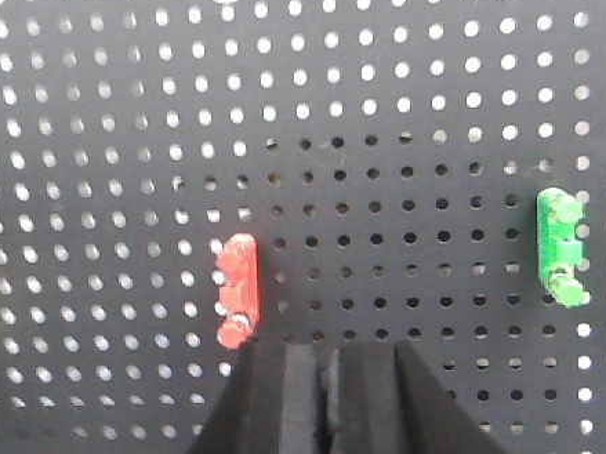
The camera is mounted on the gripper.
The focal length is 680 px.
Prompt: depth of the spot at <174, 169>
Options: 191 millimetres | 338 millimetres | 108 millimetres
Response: 338 millimetres

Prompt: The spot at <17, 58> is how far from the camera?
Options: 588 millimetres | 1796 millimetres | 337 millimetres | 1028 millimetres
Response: 337 millimetres

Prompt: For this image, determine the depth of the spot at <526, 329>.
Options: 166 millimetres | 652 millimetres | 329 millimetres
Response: 329 millimetres

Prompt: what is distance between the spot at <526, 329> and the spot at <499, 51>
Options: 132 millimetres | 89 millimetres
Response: 132 millimetres

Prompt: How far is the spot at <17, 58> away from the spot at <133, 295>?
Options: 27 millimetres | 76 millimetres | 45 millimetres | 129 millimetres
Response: 129 millimetres

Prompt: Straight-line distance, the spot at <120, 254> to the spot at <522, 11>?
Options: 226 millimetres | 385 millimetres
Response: 226 millimetres

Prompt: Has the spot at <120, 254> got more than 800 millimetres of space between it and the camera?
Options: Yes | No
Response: No

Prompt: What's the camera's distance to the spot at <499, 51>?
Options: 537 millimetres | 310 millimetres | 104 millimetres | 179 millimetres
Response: 310 millimetres

